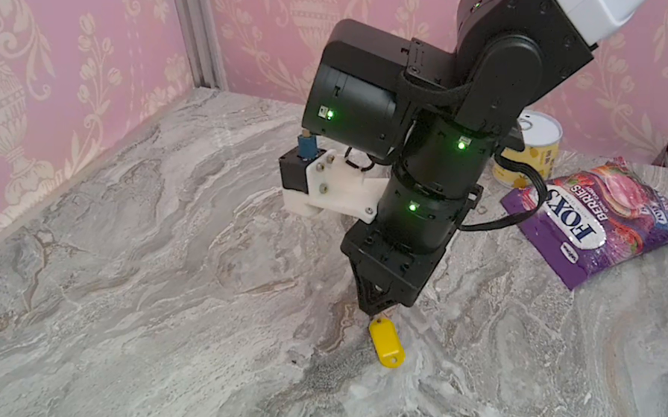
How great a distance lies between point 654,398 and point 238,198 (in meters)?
0.462

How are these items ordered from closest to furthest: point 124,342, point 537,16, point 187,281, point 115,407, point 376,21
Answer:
point 537,16
point 115,407
point 124,342
point 187,281
point 376,21

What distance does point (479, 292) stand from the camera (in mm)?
470

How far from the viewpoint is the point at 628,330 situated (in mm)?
419

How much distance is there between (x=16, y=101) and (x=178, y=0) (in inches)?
11.29

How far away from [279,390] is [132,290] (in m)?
0.190

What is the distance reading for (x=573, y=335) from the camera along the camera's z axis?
423mm

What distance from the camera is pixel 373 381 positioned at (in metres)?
0.416

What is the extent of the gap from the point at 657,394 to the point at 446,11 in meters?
0.501

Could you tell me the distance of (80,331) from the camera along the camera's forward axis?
490 millimetres

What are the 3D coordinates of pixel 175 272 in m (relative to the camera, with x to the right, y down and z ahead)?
(-0.152, 0.059, 0.533)

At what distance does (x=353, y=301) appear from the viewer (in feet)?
1.573

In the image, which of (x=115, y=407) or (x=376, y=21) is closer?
(x=115, y=407)

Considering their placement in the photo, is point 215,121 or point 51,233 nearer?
point 51,233

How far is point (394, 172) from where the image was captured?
0.345 meters

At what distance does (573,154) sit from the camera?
634 mm

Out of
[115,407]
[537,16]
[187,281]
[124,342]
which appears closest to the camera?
[537,16]

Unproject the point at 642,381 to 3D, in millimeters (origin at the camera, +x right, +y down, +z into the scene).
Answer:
(254, 133, 384)

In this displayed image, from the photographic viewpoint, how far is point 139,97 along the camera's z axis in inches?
30.61

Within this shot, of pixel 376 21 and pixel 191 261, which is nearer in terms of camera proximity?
pixel 191 261

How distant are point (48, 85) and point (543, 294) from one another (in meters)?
0.602

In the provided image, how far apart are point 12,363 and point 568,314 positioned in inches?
19.12

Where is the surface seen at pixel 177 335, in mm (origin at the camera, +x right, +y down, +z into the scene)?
(-133, 104, 474)
